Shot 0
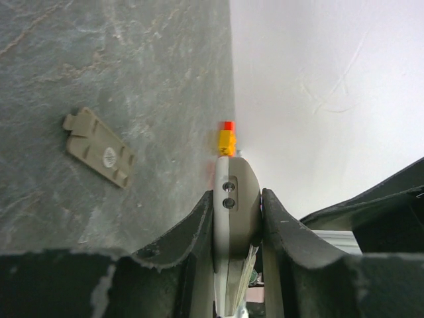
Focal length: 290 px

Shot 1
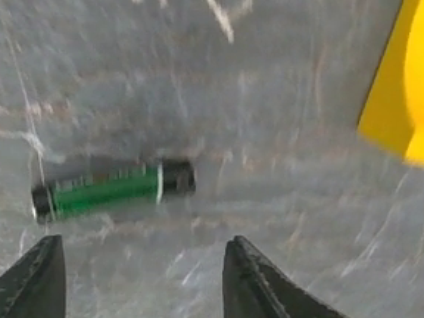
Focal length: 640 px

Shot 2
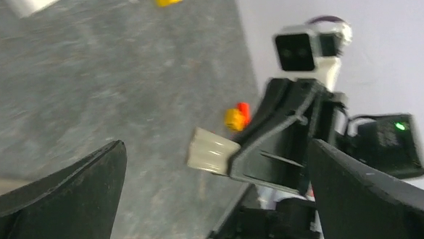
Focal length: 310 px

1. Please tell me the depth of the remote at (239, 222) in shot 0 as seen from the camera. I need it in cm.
11.4 cm
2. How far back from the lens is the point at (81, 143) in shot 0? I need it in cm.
14.3 cm
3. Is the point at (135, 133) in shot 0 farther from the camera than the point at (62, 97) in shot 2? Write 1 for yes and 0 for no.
0
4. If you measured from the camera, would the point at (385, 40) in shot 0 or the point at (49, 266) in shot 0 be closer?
the point at (49, 266) in shot 0
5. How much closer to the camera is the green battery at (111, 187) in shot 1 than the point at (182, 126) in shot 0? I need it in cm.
12.5 cm
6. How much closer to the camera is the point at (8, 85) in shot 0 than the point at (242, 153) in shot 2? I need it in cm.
11.5 cm
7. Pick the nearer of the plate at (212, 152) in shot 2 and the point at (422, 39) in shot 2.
the plate at (212, 152) in shot 2
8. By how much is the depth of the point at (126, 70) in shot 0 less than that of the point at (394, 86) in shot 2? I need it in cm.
47.6 cm
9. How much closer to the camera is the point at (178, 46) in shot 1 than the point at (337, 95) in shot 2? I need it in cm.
11.0 cm
